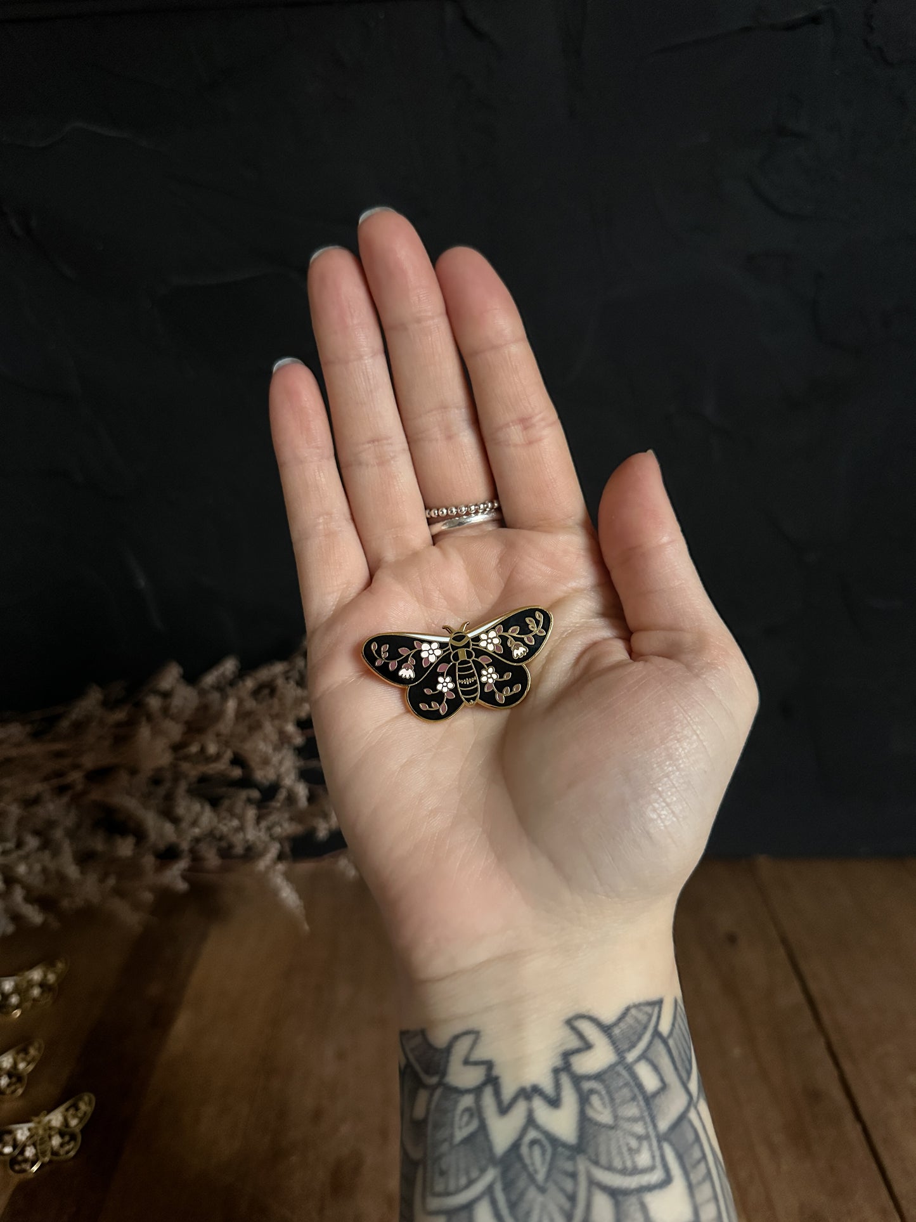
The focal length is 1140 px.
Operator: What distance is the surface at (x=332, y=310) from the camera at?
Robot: 27.3 cm.
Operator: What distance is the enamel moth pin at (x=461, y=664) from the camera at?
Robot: 26.8 cm.
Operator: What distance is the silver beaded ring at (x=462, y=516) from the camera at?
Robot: 28.9 cm.
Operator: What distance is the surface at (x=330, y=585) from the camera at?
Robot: 27.8 cm.
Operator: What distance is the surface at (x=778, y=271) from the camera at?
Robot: 29.5 cm.
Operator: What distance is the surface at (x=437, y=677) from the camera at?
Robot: 26.6 cm.
